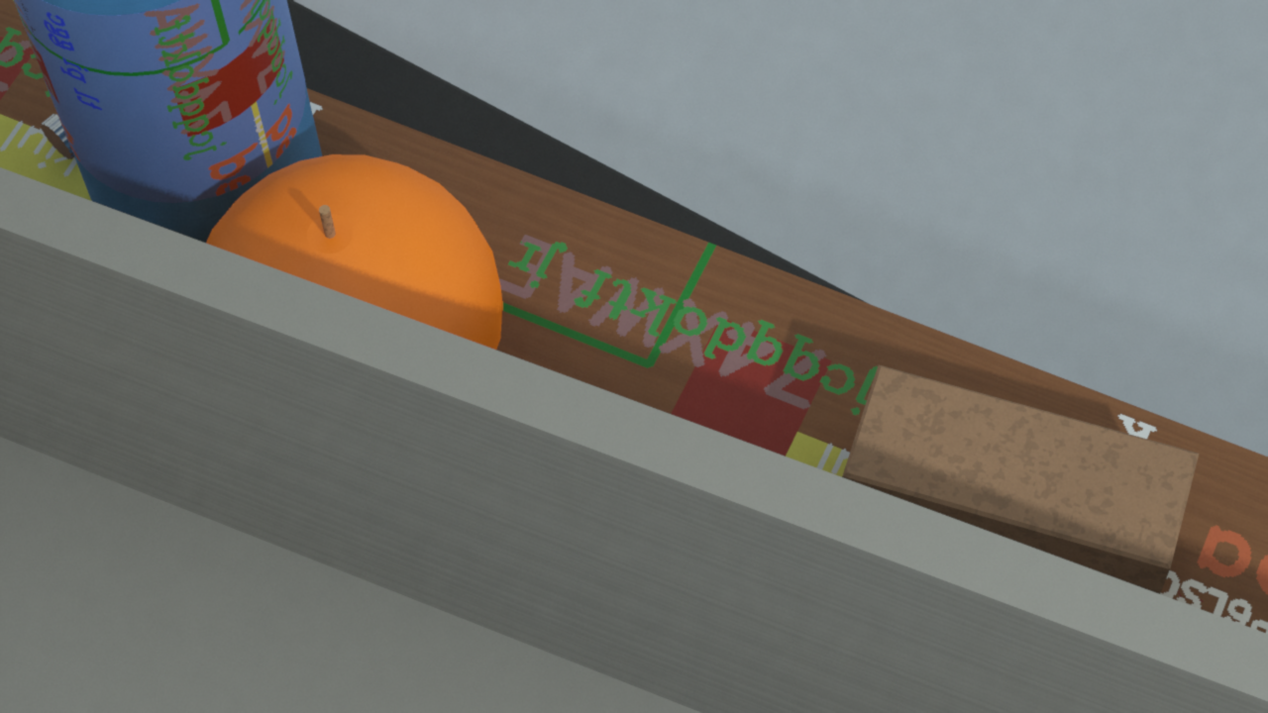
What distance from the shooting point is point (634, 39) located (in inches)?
69.04

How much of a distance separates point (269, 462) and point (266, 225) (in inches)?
2.19

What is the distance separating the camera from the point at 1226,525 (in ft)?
1.992

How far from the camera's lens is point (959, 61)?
5.705 feet

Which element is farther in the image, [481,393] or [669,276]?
[669,276]

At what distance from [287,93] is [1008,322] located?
1083 mm

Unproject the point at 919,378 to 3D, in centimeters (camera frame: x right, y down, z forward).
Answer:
(6.6, 0.5, 58.1)

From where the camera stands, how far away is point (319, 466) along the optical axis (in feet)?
1.811

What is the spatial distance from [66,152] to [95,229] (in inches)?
6.13

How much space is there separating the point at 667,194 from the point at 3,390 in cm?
111.7

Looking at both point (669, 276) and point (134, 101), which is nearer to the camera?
point (134, 101)

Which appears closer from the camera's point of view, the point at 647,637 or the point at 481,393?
the point at 481,393

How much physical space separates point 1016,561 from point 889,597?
2.8 centimetres

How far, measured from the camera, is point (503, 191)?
65.8 centimetres

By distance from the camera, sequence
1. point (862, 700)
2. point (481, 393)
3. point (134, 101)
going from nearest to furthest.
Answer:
point (481, 393) < point (862, 700) < point (134, 101)

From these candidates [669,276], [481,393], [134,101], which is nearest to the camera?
[481,393]

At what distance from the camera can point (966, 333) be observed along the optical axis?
163.5 cm

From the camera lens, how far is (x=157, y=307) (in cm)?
51.5

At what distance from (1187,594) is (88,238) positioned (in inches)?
10.59

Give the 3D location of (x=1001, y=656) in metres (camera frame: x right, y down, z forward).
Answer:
(0.071, 0.058, 0.489)

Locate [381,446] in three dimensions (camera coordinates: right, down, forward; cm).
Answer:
(-5.3, 1.9, 52.8)

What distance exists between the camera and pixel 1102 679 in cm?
48.0

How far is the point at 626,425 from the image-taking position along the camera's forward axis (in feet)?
1.602
